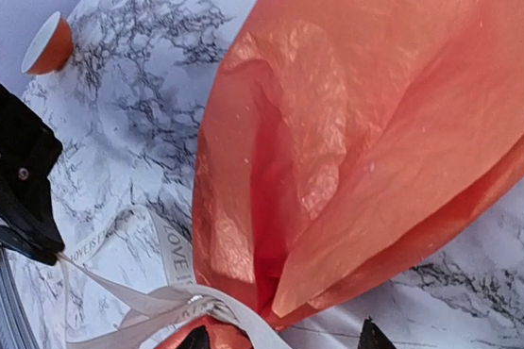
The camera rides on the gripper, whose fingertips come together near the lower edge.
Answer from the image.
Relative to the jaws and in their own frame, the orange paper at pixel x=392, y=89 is 5.4 centimeters right, 6.2 centimeters up and 9.1 centimeters forward.
